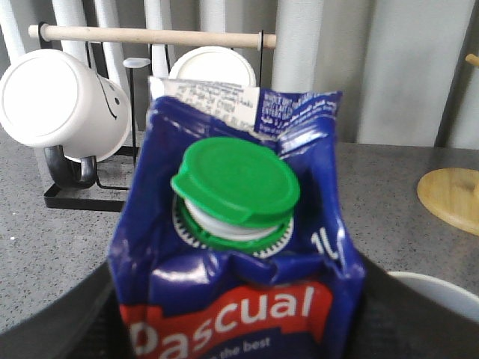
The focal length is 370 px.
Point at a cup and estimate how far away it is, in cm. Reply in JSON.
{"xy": [62, 108], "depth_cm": 30.1}
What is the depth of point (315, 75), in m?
0.502
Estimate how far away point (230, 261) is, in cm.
7.5
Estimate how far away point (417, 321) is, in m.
0.068
